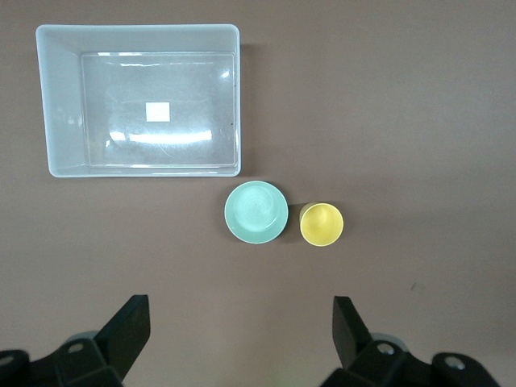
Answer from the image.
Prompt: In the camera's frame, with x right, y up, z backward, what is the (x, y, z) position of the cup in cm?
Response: (12.0, -5.3, -60.4)

